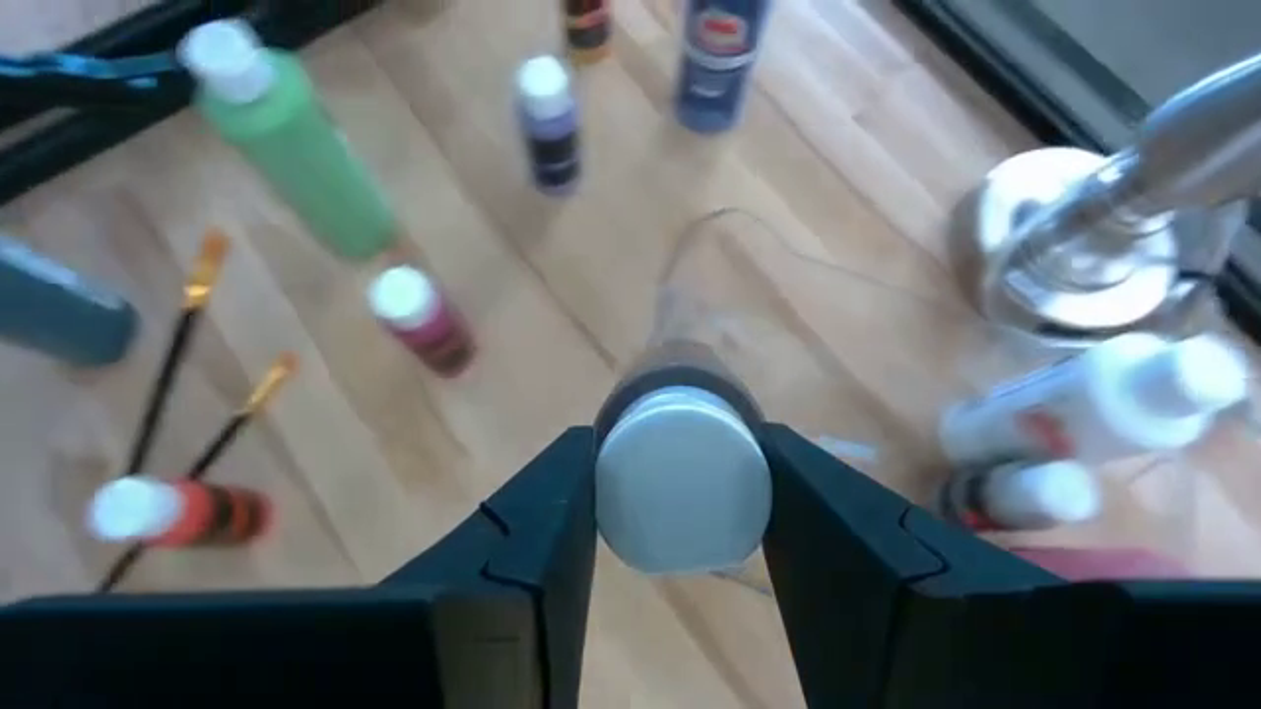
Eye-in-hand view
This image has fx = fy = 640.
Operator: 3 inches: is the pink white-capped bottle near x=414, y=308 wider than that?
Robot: nope
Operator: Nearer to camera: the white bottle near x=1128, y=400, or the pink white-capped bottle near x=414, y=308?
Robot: I'd say the white bottle.
